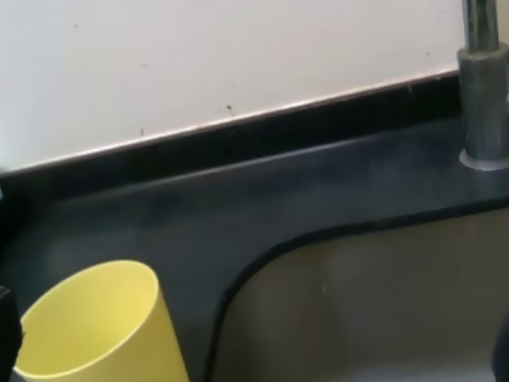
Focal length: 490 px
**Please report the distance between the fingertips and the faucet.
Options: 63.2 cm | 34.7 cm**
34.7 cm

